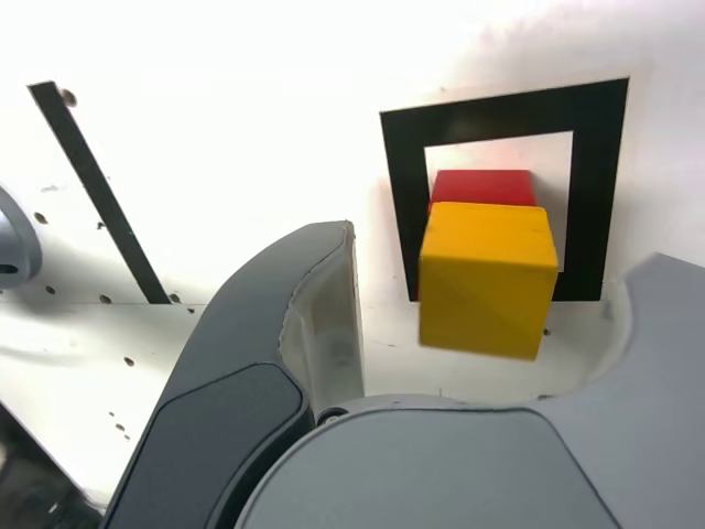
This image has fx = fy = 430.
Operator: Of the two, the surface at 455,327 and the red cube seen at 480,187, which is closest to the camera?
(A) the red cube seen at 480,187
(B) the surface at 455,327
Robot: B
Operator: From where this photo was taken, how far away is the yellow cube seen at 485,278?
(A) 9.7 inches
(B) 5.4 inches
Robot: B
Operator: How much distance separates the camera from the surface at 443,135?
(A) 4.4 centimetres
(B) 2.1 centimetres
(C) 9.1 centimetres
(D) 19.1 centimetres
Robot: D
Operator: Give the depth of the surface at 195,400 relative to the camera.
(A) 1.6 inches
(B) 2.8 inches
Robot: B
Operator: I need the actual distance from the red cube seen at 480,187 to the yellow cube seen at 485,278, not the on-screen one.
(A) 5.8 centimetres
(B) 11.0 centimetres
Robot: A
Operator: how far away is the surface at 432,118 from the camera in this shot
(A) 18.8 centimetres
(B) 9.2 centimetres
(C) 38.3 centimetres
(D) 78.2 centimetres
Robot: A
